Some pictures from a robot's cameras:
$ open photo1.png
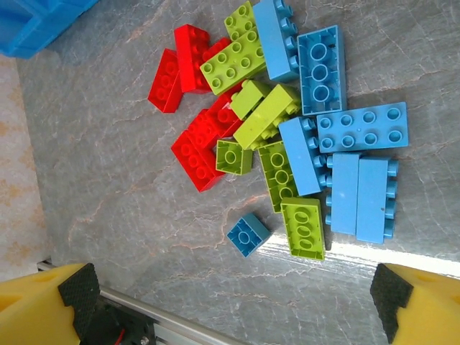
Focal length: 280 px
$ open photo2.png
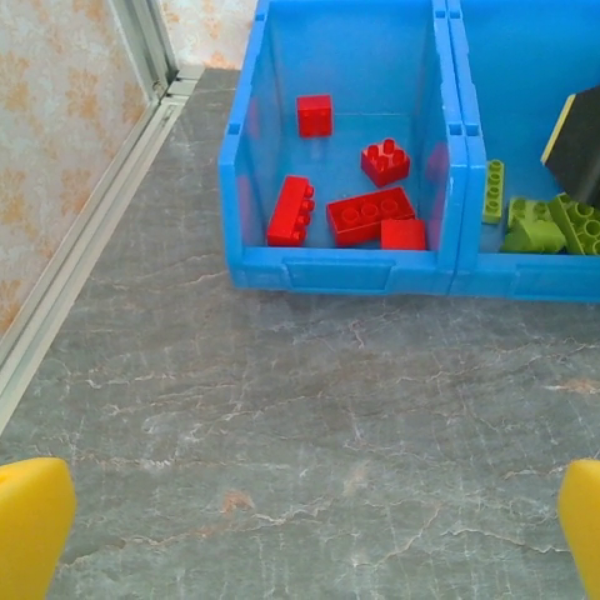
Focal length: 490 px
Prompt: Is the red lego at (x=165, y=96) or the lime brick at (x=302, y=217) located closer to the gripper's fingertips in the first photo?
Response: The lime brick.

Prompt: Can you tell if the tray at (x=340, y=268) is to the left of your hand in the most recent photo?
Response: No.

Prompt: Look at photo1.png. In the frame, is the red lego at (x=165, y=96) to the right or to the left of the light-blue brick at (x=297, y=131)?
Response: Left.

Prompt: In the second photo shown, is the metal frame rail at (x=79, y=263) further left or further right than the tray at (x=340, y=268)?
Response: Left.

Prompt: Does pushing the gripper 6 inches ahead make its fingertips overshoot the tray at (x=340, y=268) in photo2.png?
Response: No.

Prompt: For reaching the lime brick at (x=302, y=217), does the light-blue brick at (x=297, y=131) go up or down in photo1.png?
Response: Down.

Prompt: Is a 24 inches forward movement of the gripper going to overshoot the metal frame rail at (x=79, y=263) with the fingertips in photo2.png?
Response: Yes.

